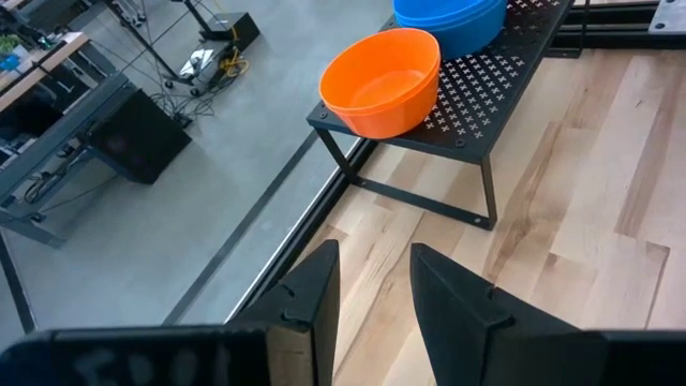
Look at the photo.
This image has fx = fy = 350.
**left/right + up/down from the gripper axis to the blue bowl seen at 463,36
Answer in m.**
Move 0.106m right and 0.087m up.

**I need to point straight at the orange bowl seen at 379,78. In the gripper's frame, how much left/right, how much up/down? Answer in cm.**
Move the gripper 2.6cm right and 4.7cm up.

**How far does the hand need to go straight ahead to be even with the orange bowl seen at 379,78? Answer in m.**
0.306m more.

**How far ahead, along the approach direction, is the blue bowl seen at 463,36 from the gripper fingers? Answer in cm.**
Roughly 28.1cm.

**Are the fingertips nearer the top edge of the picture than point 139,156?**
No.

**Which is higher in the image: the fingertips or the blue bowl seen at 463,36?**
In the image, the blue bowl seen at 463,36 appears higher than the fingertips.

